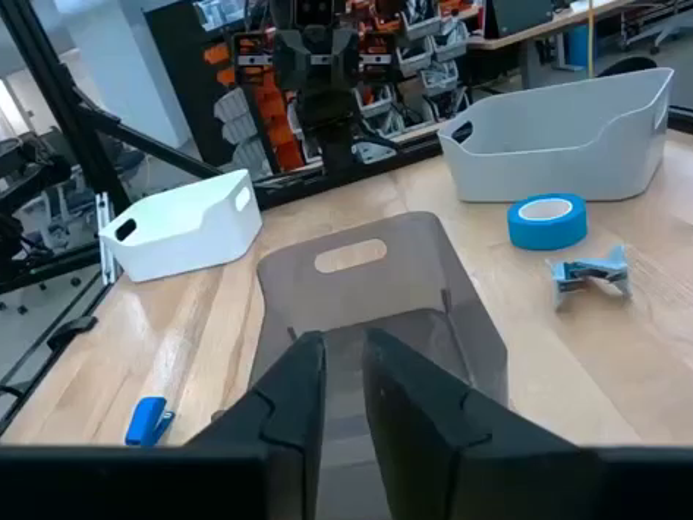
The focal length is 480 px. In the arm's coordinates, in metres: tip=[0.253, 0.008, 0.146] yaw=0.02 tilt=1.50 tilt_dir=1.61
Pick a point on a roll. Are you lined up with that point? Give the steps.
Roll: at (548, 214)
Where the gripper would land if lowered vertically: below the picture
Error right in the picture ~ 0.176 m
Error up in the picture ~ 0.300 m
Picture right, in the arm's axes = (cos(yaw), sin(yaw)) = (cos(0.02), sin(0.02)) = (1.000, 0.020)
Picture up, in the arm's axes = (-sin(yaw), cos(yaw)) = (-0.020, 1.000)
Move = error right * picture right + error up * picture up = 0.176 * (1.000, 0.020) + 0.300 * (-0.020, 1.000) = (0.170, 0.304) m
New position = tip + move = (0.253, 0.008) + (0.170, 0.304) = (0.423, 0.312) m
Distance to move = sqrt(0.170**2 + 0.304**2) = 0.348 m
Lined up (within 0.02 m)? 0.348 >= 0.02, so no
